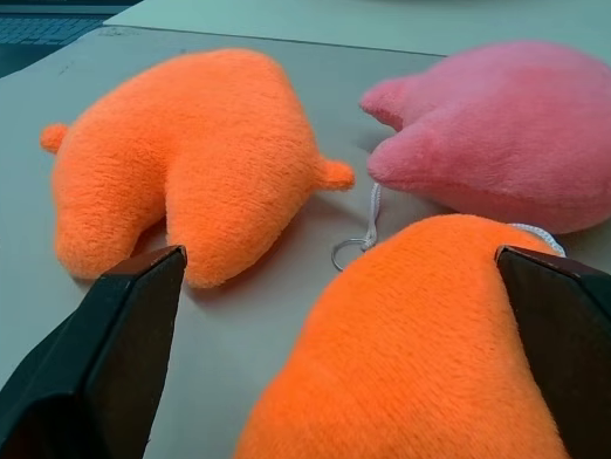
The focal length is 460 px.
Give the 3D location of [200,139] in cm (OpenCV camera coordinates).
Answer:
(-3.6, -3.1, 15.8)

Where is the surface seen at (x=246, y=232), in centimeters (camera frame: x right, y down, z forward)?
(-1.9, 0.1, 14.7)

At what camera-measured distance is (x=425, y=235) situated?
11.4cm

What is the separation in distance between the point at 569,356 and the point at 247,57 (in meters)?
0.155

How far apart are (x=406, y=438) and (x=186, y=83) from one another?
143 millimetres

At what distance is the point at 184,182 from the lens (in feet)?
0.498

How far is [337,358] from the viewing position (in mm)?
94

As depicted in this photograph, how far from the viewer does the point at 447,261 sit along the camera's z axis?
107 mm

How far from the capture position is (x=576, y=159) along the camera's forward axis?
0.141 metres

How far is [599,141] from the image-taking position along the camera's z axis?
14.2 centimetres

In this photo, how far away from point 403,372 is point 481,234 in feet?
0.142

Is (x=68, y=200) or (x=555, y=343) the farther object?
(x=68, y=200)

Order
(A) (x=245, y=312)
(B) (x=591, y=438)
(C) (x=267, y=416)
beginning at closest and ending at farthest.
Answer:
(B) (x=591, y=438), (C) (x=267, y=416), (A) (x=245, y=312)

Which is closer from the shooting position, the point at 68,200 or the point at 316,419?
the point at 316,419

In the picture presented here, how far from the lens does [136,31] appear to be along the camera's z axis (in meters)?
0.359

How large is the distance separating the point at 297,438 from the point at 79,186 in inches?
4.54

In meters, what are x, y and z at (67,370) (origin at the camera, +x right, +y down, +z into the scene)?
(-0.032, 0.019, 0.060)

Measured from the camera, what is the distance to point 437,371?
0.087 m

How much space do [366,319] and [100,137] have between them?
11.6 cm

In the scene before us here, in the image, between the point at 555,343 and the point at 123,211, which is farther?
the point at 123,211

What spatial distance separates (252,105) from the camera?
16.5 centimetres

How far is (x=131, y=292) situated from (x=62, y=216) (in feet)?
0.319

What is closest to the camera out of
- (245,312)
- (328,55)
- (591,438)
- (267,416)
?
(591,438)
